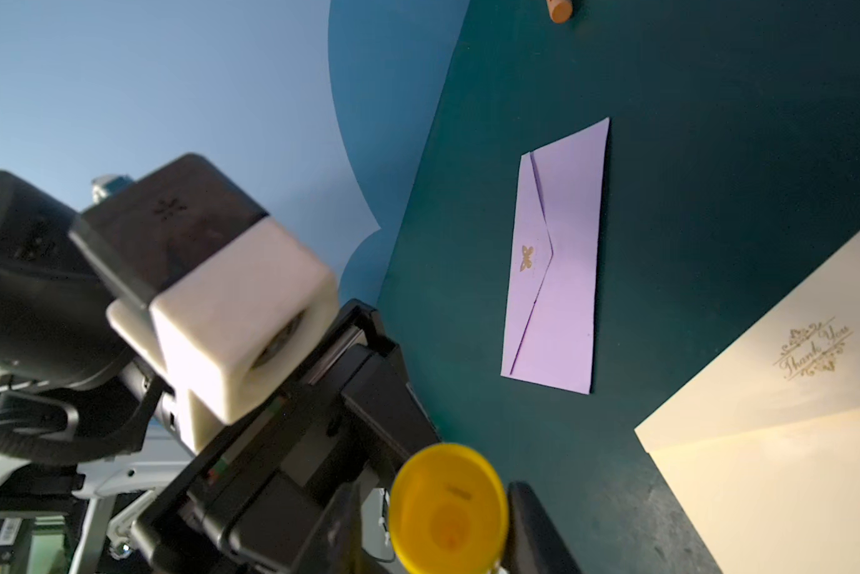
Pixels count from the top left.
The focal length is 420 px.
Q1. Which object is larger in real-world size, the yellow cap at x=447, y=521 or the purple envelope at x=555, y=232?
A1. the purple envelope

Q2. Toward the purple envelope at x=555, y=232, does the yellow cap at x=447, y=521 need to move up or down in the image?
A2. up

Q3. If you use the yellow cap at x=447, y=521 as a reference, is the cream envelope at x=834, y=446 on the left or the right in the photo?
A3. right

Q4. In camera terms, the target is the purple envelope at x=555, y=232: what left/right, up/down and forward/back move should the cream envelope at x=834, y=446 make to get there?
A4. 2.8 inches to the left, then 4.4 inches up, then 7.6 inches forward

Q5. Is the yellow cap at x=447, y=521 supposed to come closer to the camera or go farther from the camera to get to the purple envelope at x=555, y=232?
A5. farther

